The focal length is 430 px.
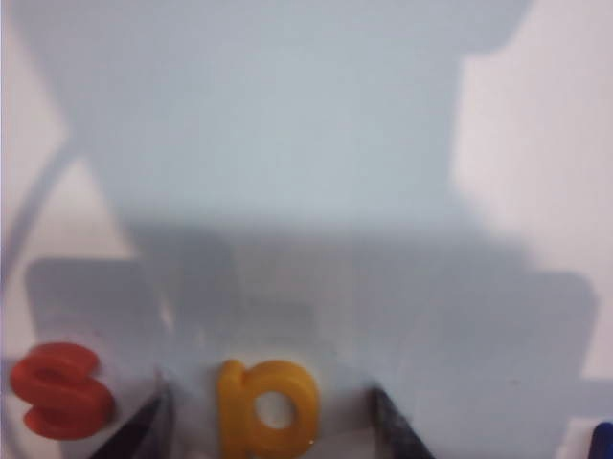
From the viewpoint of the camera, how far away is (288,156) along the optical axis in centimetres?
8.4

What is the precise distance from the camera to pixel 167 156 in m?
0.09

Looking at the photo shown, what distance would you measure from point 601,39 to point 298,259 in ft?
0.22

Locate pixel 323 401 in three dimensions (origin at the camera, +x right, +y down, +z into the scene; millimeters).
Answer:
(3, 40, 101)

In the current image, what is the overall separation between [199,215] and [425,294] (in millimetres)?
50

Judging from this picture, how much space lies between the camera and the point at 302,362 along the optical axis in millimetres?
98

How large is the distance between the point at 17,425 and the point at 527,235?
12.6 cm

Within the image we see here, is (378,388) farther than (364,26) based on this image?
Yes

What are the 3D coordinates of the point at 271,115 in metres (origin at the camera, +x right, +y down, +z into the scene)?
(-0.008, -0.021, 0.082)

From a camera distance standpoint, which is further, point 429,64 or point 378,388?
point 378,388

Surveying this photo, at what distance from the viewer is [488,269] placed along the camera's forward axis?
0.09m

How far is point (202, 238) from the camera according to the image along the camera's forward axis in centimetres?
9.0

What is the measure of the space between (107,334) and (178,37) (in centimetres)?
6.5

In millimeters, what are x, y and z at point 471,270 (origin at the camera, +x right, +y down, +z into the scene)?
(33, 9, 89)

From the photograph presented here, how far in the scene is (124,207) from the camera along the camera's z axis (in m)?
0.09

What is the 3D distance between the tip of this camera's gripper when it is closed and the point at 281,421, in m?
0.01

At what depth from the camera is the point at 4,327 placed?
0.10 metres

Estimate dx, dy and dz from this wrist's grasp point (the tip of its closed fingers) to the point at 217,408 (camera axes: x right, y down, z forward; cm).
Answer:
(-1.3, 0.5, 0.7)

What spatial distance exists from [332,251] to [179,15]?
2.05 inches

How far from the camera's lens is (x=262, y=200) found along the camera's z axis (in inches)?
3.42

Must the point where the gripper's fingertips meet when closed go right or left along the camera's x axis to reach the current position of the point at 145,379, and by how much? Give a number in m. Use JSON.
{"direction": "left", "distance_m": 0.030}

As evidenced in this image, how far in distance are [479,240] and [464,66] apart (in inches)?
1.31

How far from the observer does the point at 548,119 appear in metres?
0.08
